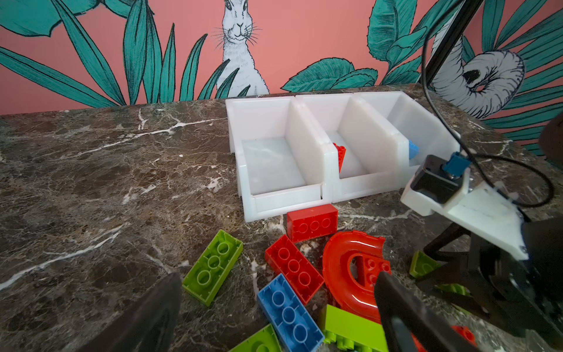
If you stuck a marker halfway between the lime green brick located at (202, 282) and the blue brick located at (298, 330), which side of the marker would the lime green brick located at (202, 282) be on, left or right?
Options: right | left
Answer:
left
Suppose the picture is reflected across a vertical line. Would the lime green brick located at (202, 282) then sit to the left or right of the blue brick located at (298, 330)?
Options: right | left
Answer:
right
